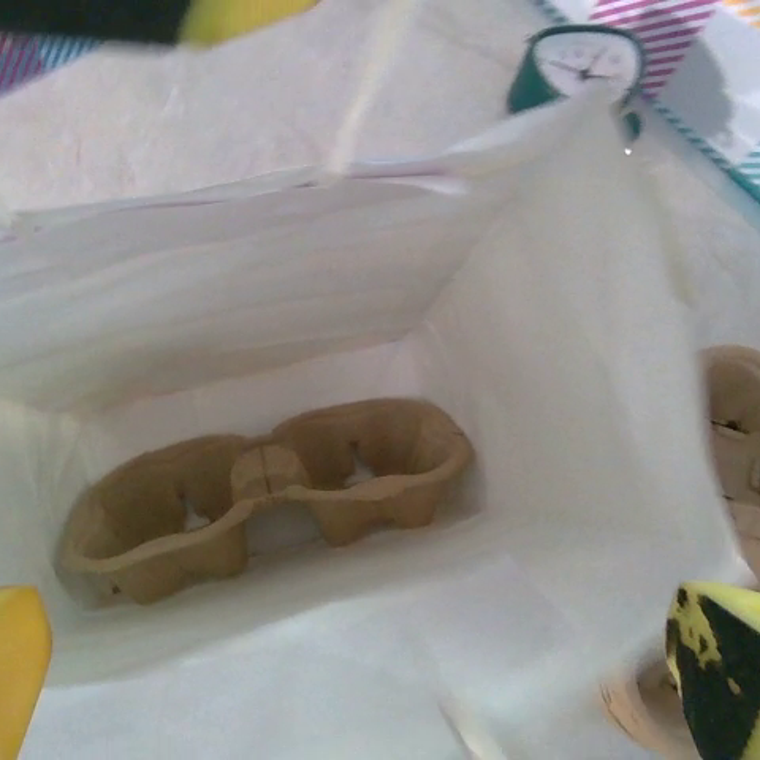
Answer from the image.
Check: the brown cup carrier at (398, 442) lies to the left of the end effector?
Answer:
No
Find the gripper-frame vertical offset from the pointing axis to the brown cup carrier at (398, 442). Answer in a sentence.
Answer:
The up/down move of the end effector in its own frame that lines it up with the brown cup carrier at (398, 442) is 121 millimeters down.
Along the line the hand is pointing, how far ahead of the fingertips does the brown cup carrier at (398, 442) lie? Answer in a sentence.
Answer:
The remaining forward travel before the fingers are even with the brown cup carrier at (398, 442) is 245 millimeters.
